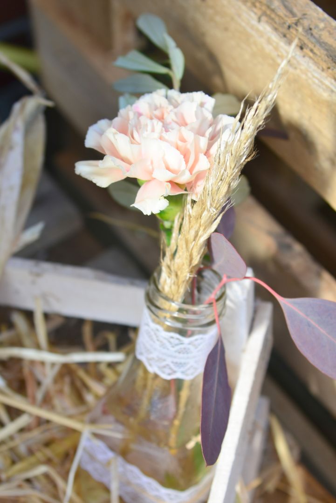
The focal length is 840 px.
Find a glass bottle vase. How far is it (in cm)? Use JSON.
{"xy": [164, 385], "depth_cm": 48.8}
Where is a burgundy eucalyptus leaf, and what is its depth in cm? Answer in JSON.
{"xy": [215, 404], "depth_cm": 43.7}
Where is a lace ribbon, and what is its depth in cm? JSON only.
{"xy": [172, 350], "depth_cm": 45.8}
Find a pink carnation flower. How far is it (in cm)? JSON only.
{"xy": [158, 146], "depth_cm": 39.5}
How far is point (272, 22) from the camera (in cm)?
46.3
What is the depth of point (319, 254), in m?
0.635
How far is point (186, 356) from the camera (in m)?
0.460
